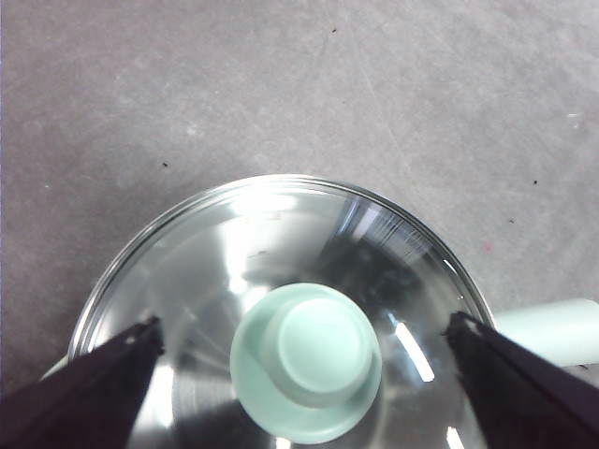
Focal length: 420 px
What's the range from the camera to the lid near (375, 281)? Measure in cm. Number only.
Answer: 18.7
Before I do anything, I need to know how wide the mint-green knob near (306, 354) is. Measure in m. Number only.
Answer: 0.048
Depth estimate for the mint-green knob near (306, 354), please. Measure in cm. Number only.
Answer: 11.9
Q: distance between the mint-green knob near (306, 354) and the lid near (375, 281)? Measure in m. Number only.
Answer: 0.076
